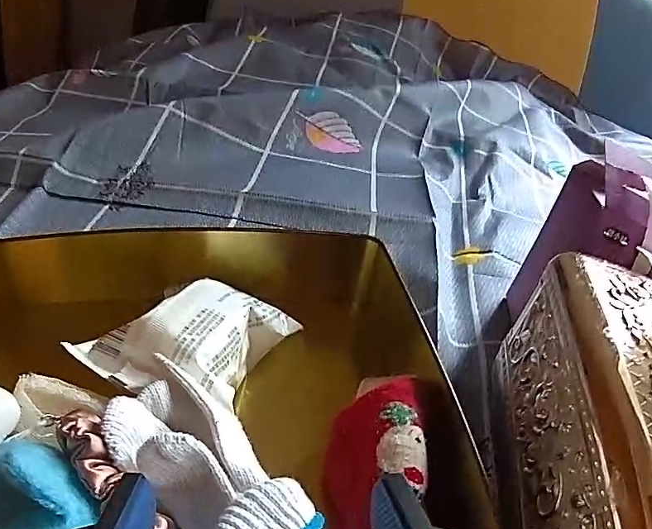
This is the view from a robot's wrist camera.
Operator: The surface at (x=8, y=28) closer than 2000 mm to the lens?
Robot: Yes
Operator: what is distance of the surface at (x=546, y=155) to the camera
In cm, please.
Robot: 63.7 cm
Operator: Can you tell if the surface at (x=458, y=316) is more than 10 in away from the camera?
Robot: Yes
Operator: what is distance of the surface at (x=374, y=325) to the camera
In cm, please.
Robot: 30.4 cm
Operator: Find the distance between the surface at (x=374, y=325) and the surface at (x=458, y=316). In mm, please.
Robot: 89 mm
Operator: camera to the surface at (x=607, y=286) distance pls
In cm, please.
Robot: 22.4 cm
